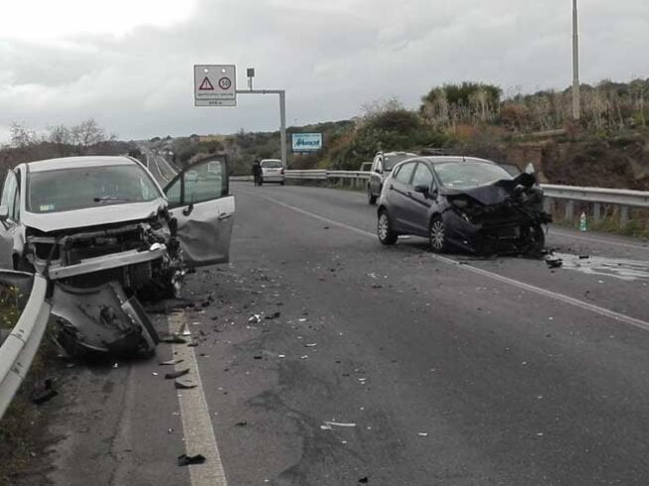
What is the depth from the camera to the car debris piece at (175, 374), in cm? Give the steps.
Opposite edges: (165, 377), (189, 370)
Real size across the line of sight ≈ 20.8 cm
Apparent size = sqrt((189 - 165)^2 + (377 - 370)^2) = 25 px
Focal length ≈ 950 px
Depth = focal length * real size / apparent size = 950 * 20.8 / 25 = 790.4 cm
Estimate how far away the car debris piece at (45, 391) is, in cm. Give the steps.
Opposite edges: (32, 399), (55, 384)
Real size across the line of sight ≈ 20.4 cm
Apparent size = sqrt((55 - 32)^2 + (399 - 384)^2) = 27 px
Depth = focal length * real size / apparent size = 950 * 20.4 / 27 = 717.8 cm
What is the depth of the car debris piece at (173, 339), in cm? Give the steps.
Opposite edges: (160, 339), (185, 340)
Real size across the line of sight ≈ 24.2 cm
Apparent size = sqrt((185 - 160)^2 + (340 - 339)^2) = 25 px
Depth = focal length * real size / apparent size = 950 * 24.2 / 25 = 919.6 cm
